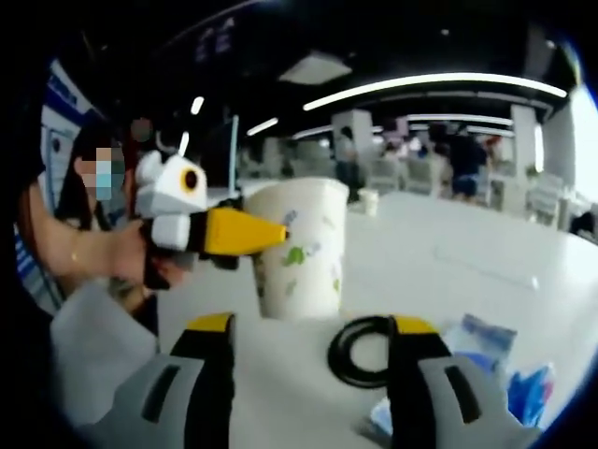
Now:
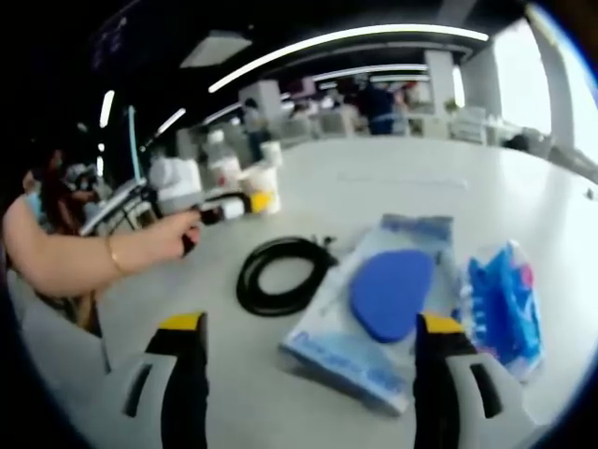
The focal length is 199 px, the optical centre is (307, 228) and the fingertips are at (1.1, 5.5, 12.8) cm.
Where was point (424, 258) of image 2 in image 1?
[485, 364]
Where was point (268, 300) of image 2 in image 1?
[357, 373]
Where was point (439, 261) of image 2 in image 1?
[494, 369]
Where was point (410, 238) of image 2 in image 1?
[480, 344]
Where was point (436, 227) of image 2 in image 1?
[503, 339]
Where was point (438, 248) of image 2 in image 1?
[497, 357]
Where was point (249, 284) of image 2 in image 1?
[341, 353]
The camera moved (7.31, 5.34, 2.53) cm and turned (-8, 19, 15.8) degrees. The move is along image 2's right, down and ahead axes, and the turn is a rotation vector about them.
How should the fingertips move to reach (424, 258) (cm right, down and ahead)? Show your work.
Match in image 1: (485, 364)
Lens distortion: too large to triangulate
Depth by eye ~ 18.3 cm
Right of the camera ~ 12.4 cm
Down from the camera ~ 3.2 cm
Offset = (right, down, depth) - fingertips = (12.4, 3.2, 18.3) - (1.1, 5.5, 12.8) = (11.3, -2.3, 5.5) cm
Would the fingertips close on that exact spot? no
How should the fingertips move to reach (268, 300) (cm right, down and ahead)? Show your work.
Match in image 1: (357, 373)
Lens distortion: too large to triangulate
Depth by eye ~ 18.7 cm
Right of the camera ~ -3.9 cm
Down from the camera ~ 7.3 cm
Offset = (right, down, depth) - fingertips = (-3.9, 7.3, 18.7) - (1.1, 5.5, 12.8) = (-5.0, 1.8, 5.9) cm
Would the fingertips close on that exact spot? no
